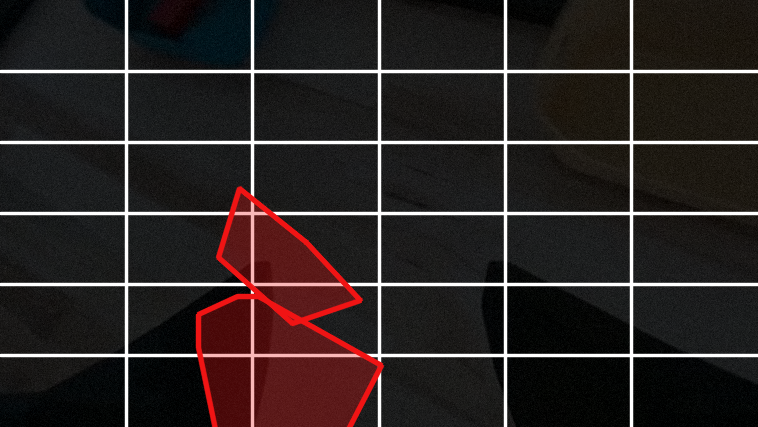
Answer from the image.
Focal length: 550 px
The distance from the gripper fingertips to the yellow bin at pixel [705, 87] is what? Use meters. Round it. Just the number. 0.29
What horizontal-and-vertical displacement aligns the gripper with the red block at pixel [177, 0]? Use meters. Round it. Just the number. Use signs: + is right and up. -0.14, 0.04
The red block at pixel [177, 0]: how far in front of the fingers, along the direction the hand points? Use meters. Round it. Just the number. 0.42
